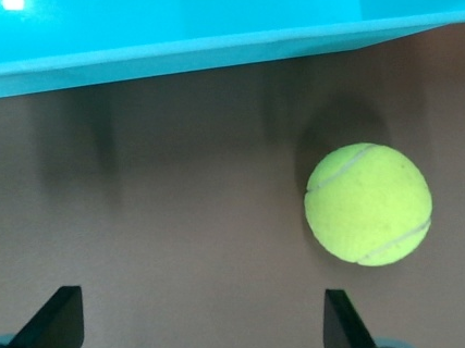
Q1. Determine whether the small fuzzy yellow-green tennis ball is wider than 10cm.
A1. no

